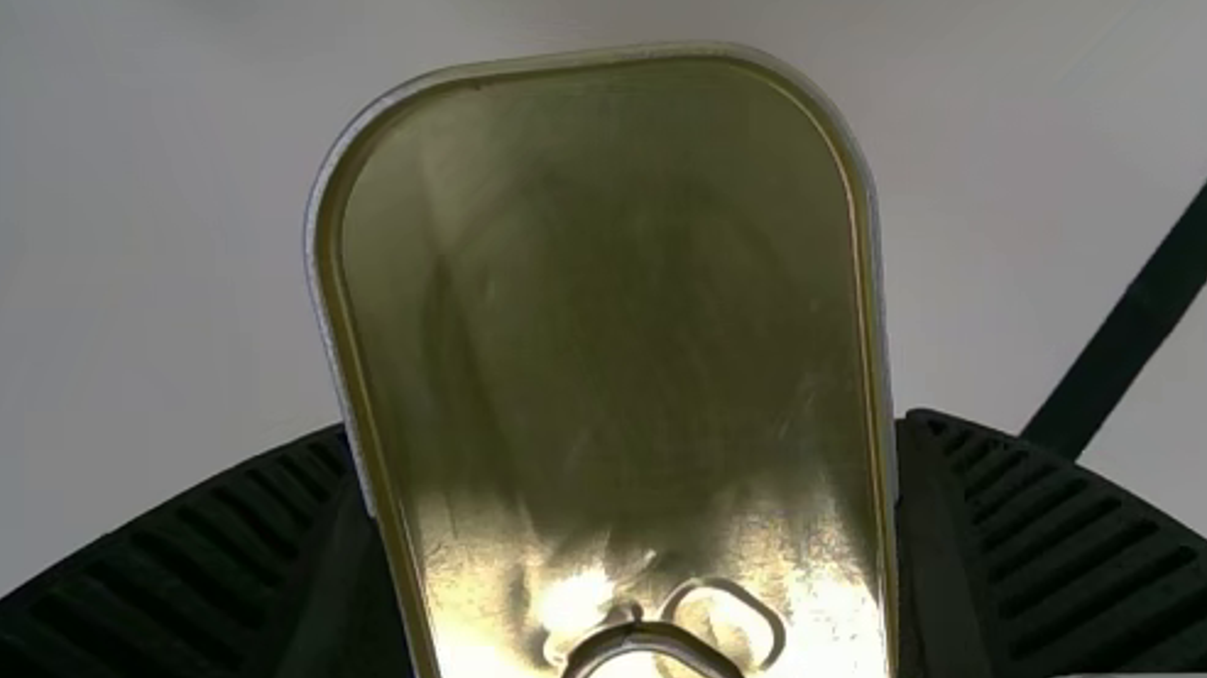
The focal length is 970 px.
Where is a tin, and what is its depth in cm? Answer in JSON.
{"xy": [610, 326], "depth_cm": 9.7}
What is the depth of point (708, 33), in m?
0.245
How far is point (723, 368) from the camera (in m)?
0.099
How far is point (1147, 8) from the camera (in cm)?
26.2
